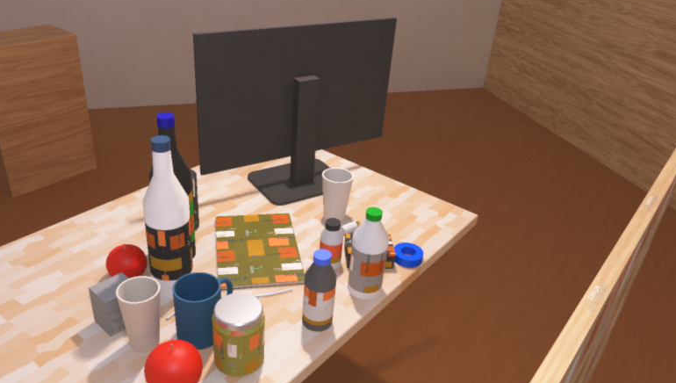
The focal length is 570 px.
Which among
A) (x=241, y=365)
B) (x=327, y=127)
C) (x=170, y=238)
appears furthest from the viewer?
(x=327, y=127)

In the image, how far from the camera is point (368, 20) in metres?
1.33

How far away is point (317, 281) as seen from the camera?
938 millimetres

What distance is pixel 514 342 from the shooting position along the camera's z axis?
88.93 inches

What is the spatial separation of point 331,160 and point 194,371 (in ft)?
2.76

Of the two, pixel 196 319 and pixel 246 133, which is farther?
pixel 246 133

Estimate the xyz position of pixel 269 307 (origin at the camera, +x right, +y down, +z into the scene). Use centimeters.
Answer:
(-12.6, 21.1, 103.5)

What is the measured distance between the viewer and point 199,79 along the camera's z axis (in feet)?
3.82

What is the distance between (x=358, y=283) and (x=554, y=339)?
155.2cm

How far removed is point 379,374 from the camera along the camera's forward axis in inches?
81.08

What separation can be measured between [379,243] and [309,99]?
447mm

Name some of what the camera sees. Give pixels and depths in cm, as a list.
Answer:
- monitor [290, 98]: 131.0 cm
- cup [336, 192]: 124.5 cm
- bottle [368, 256]: 102.4 cm
- jar [238, 334]: 84.1 cm

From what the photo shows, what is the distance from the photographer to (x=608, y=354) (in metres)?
2.24

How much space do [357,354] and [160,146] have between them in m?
1.46

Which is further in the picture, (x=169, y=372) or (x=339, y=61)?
(x=339, y=61)

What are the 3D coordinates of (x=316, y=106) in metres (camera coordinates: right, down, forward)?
(-0.050, -0.199, 1.330)

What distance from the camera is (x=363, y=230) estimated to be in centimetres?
102.0

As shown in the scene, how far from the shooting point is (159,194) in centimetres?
93.9
